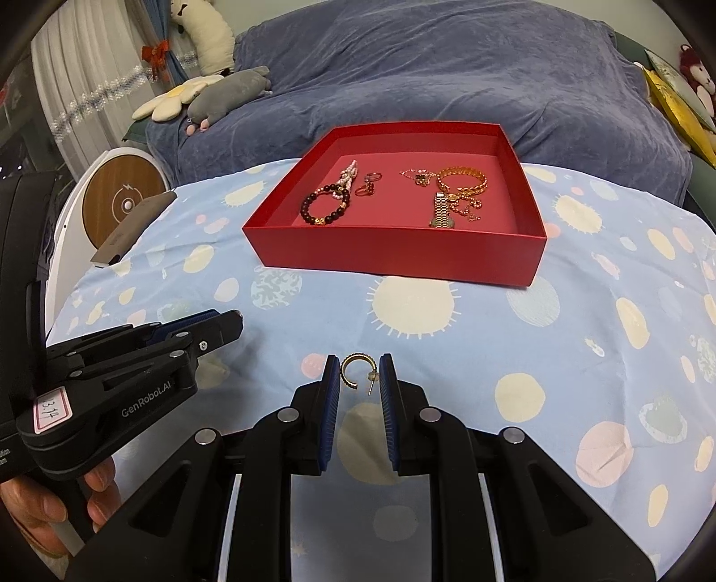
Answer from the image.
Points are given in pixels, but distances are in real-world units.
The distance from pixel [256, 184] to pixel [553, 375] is 42.1 centimetres.
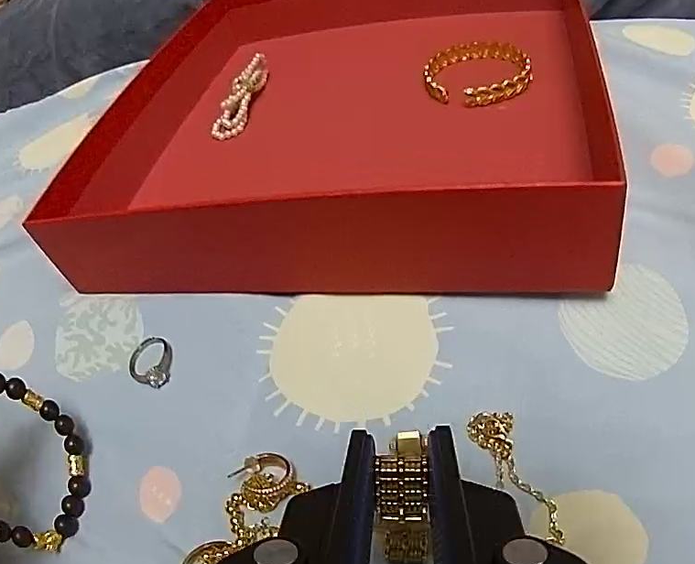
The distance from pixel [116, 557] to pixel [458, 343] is 13.9 centimetres.
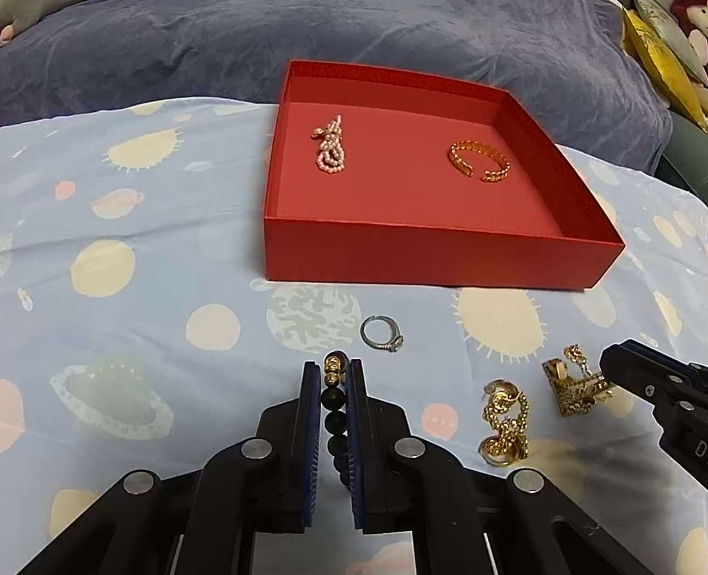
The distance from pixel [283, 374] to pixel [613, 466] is 20.3 centimetres.
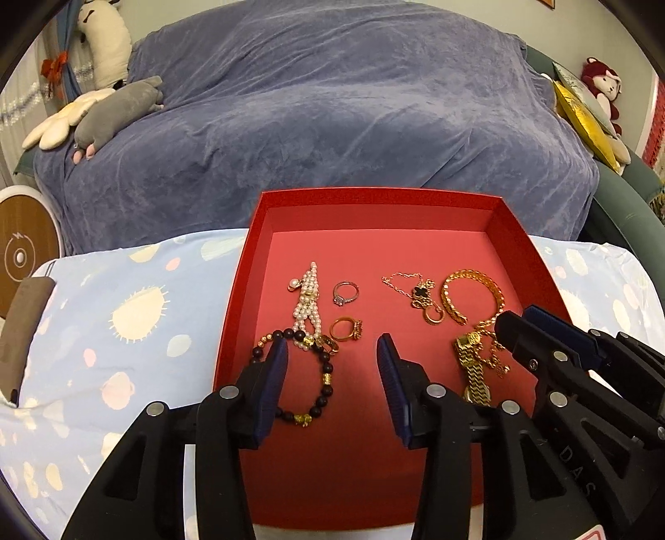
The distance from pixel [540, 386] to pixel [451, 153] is 66.2 centimetres.
